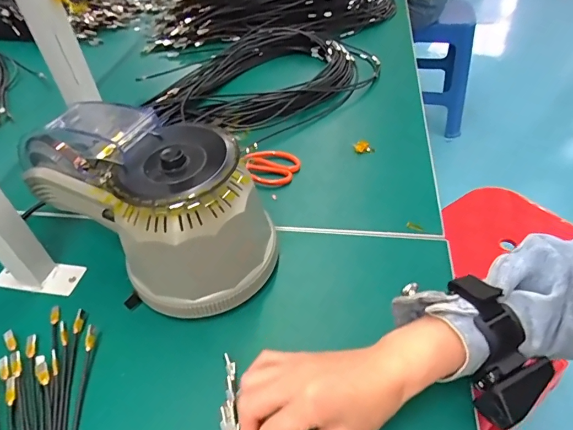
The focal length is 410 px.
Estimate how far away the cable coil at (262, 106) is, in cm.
73.8
